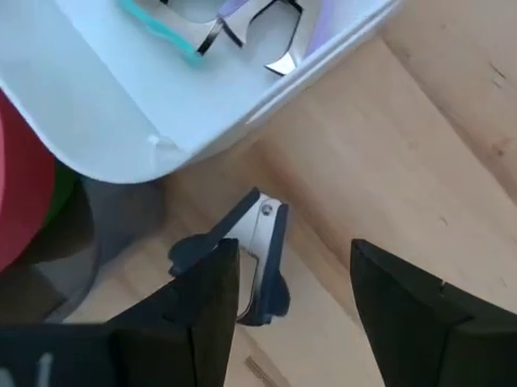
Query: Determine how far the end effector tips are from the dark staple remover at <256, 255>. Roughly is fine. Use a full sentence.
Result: The dark staple remover at <256, 255> sits 4 cm from the gripper's fingertips.
